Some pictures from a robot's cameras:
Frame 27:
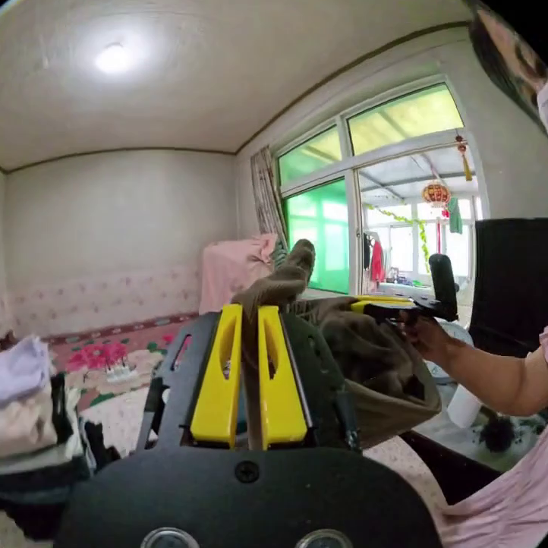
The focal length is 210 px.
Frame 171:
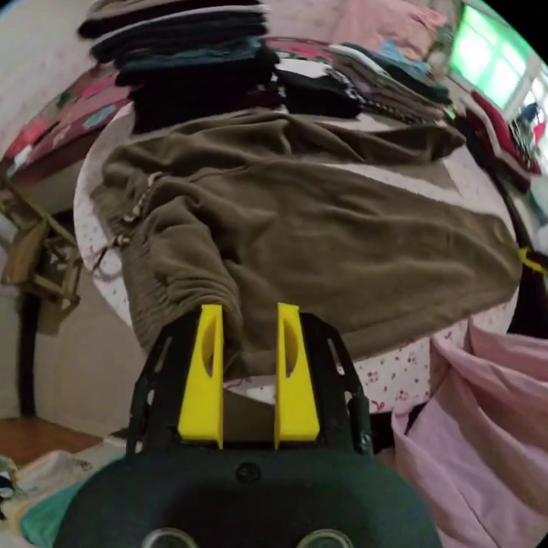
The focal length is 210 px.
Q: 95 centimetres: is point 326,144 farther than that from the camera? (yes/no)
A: No.
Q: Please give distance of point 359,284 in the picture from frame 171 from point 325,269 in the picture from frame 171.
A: Approximately 7 centimetres.
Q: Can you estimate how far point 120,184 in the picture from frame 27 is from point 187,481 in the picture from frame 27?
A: Approximately 330 centimetres.
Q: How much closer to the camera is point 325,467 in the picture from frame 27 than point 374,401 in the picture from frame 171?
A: 25 centimetres.
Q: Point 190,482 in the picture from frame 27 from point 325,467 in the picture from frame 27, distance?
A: Approximately 4 centimetres.
